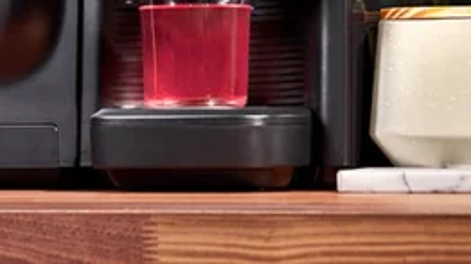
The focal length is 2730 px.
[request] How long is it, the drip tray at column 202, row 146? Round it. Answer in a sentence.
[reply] The length of the drip tray at column 202, row 146 is about 15 cm.
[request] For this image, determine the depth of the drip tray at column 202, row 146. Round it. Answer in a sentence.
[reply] The drip tray at column 202, row 146 appears at a camera distance of 181 cm.
